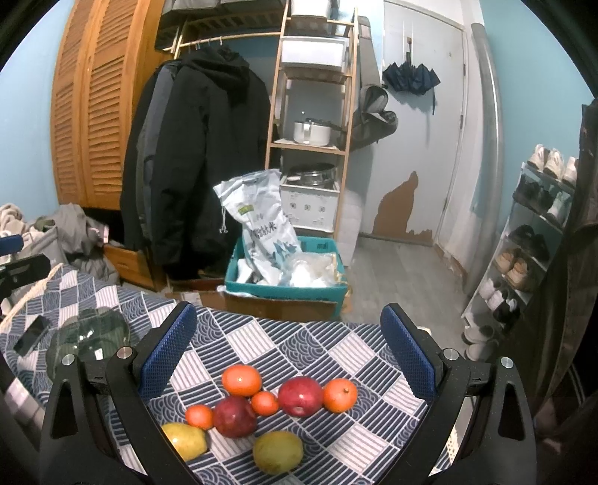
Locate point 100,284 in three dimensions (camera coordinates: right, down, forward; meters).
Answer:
(-0.529, 0.120, 0.479)

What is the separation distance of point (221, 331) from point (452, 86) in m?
2.01

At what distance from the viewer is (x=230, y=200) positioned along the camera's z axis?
24.78 inches

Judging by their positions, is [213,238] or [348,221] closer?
[213,238]

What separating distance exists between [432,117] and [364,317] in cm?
144.7

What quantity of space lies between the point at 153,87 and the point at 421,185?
175.9cm

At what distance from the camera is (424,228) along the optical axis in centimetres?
166.8

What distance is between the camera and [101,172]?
2.399 ft

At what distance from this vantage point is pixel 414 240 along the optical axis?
1.73 m

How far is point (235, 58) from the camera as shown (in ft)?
2.29

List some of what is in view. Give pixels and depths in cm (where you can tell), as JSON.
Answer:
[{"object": "dark phone-like slab", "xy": [32, 335]}, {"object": "shoe rack", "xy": [538, 231]}, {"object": "blue patterned tablecloth", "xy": [321, 347], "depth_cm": 43.2}]

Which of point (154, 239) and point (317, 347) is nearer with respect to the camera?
point (317, 347)

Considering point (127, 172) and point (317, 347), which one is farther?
point (127, 172)

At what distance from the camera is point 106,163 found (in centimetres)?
70.7

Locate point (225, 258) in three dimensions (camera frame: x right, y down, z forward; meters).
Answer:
(-0.226, 0.062, 0.805)

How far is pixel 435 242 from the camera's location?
5.528ft

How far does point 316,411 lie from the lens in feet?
0.94

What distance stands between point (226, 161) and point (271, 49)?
758 millimetres
